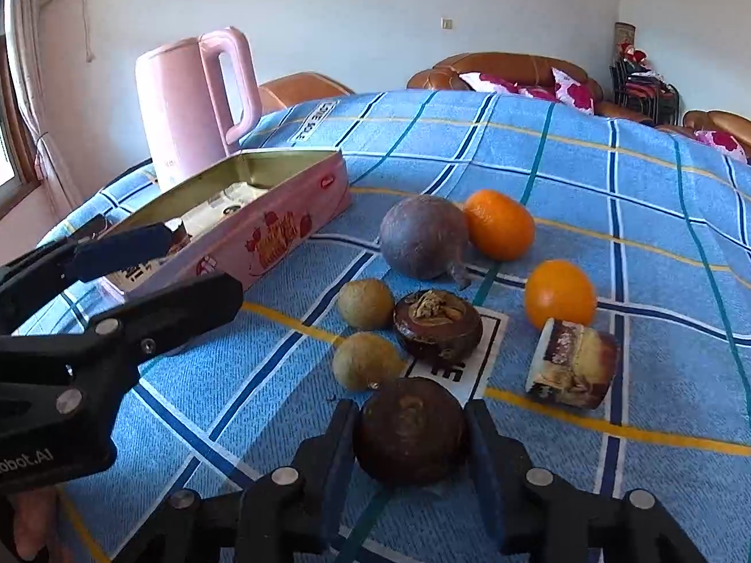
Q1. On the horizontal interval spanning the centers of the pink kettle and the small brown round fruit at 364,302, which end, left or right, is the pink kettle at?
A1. left

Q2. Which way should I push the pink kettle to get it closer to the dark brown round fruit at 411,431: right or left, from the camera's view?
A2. right

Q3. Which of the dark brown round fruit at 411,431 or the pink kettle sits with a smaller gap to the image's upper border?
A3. the pink kettle

